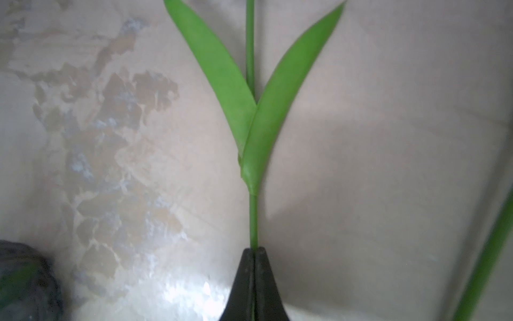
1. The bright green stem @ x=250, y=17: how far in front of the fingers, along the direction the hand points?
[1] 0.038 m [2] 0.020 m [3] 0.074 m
3
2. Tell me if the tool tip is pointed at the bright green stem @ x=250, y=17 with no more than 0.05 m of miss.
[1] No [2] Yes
1
